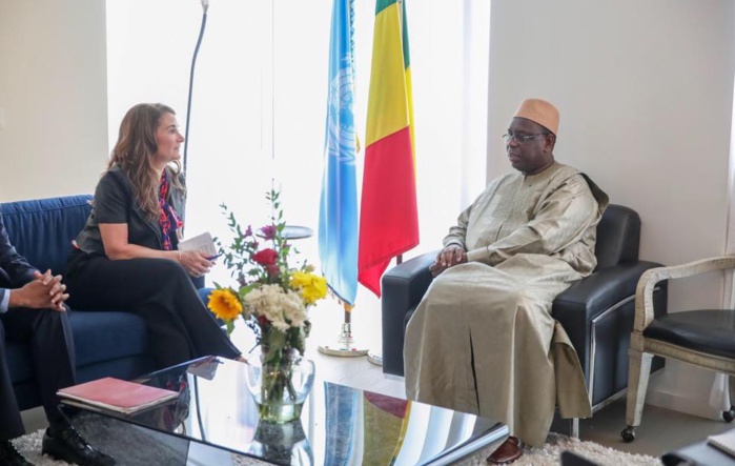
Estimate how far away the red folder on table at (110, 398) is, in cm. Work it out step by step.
Endpoints: (56, 393), (178, 395)
Physical size ~ 35.2 cm
Apparent size = sqrt((178 - 56)**2 + (395 - 393)**2) = 122 px
Focal length ~ 860 px
Distance = focal length * physical size / apparent size = 860 * 35.2 / 122 = 248.1 cm
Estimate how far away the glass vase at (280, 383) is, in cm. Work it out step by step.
Endpoints: (292, 353), (292, 421)
Physical size ~ 18.2 cm
Apparent size = 421 - 353 = 68 px
Distance = focal length * physical size / apparent size = 860 * 18.2 / 68 = 230.2 cm
